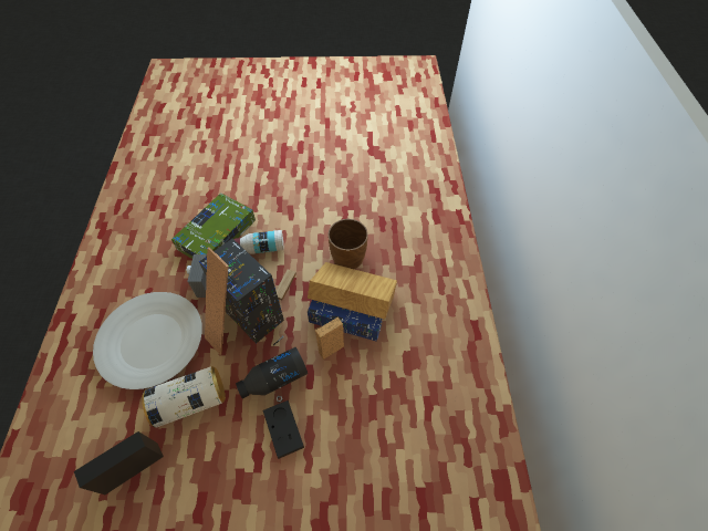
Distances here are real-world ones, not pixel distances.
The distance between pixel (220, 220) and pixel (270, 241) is 12.8 cm.
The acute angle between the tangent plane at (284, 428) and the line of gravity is 89°.
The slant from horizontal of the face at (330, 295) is 56°.
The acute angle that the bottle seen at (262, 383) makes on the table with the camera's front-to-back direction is 62°.
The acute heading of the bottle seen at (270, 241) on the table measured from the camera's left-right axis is 9°.
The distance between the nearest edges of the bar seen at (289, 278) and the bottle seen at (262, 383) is 12.2 cm.
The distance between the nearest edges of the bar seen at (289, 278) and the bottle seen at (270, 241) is 4.7 cm.
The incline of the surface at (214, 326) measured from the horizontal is 71°.
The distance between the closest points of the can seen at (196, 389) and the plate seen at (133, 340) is 1.4 cm.
